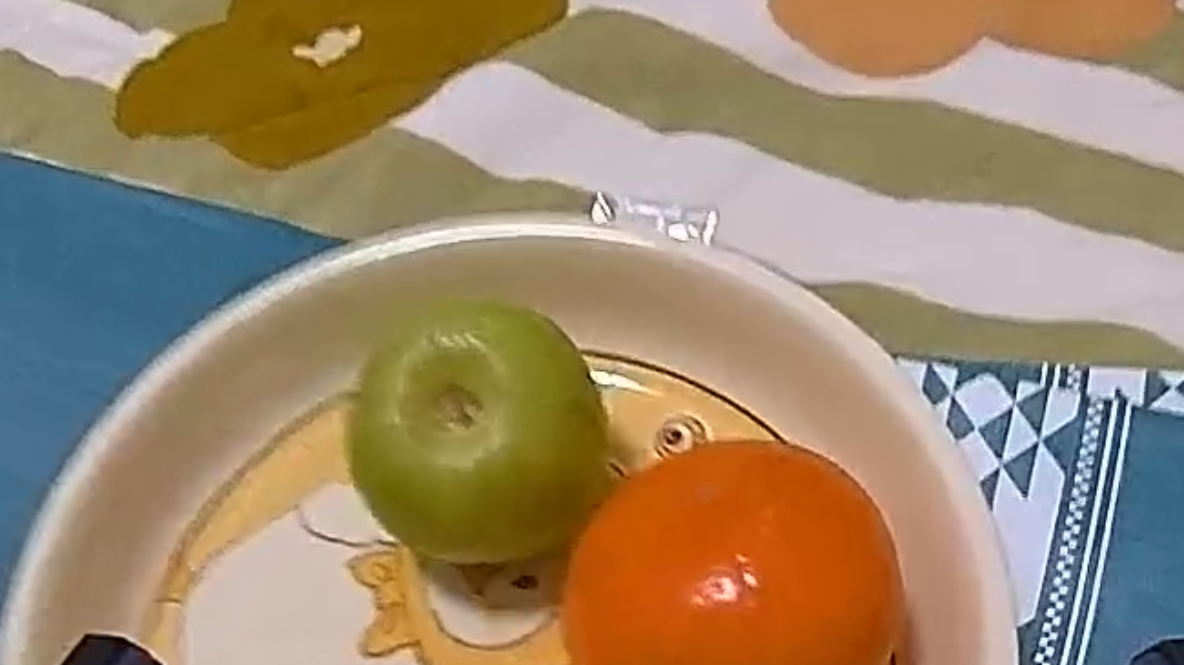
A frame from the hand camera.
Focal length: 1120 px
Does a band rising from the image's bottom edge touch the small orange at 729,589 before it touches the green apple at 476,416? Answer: Yes
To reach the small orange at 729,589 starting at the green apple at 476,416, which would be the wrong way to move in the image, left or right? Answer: Left
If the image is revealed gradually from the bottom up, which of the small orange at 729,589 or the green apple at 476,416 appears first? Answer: The small orange
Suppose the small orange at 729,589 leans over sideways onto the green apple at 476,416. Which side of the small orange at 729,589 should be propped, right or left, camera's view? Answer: Left
